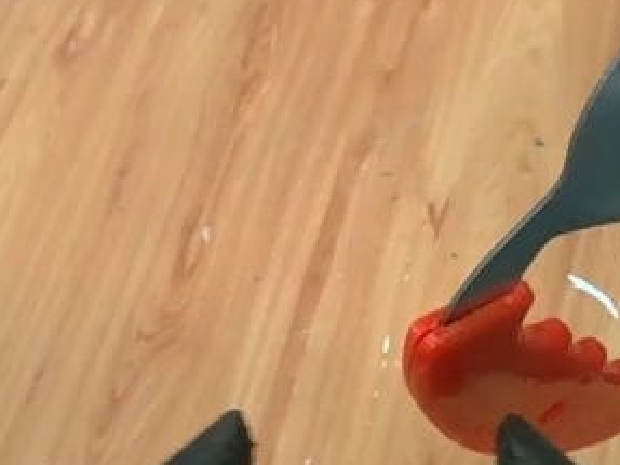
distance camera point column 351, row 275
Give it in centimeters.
50.3 centimeters or so.
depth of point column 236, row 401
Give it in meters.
Estimated at 0.498 meters.
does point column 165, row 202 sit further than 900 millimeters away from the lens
no
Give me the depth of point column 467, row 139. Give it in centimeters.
Estimated at 51.2 centimeters.
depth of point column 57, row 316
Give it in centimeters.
It's about 59.8 centimeters away.
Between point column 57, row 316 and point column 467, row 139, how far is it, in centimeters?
Roughly 28.0 centimeters in a straight line.
